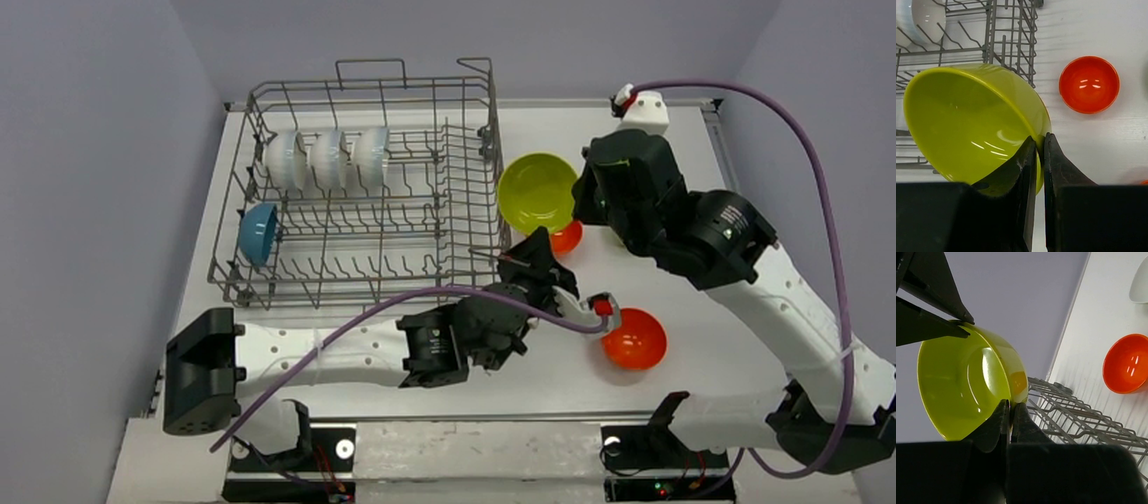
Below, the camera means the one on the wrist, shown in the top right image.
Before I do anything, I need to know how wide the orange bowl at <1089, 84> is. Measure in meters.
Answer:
0.112 meters.
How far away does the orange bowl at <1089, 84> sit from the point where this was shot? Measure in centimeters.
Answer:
47.7 centimeters.
